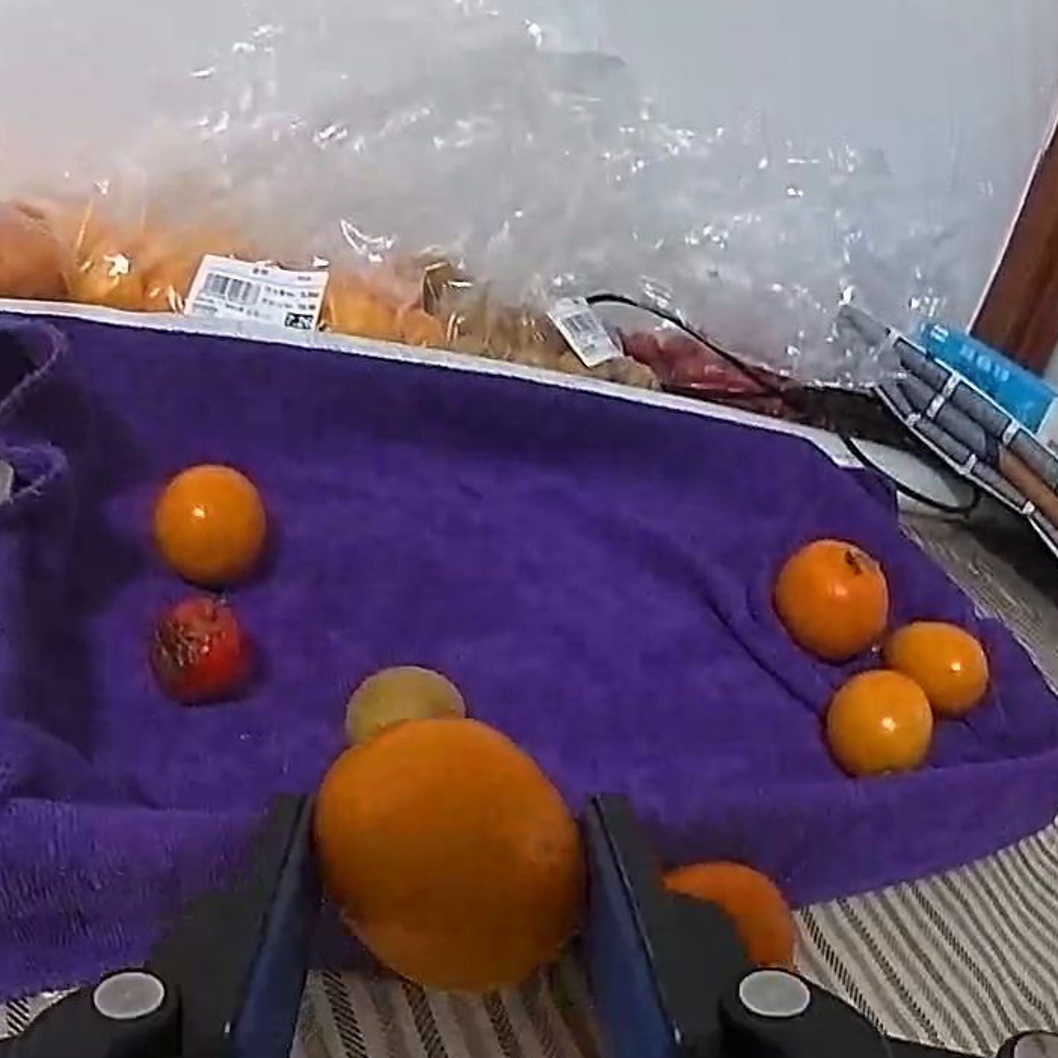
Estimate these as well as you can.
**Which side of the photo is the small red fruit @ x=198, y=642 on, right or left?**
Left.

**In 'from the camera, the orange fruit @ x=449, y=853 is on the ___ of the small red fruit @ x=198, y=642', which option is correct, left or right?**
Right.

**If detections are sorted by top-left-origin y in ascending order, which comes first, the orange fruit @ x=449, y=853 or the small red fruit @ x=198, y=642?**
The small red fruit.

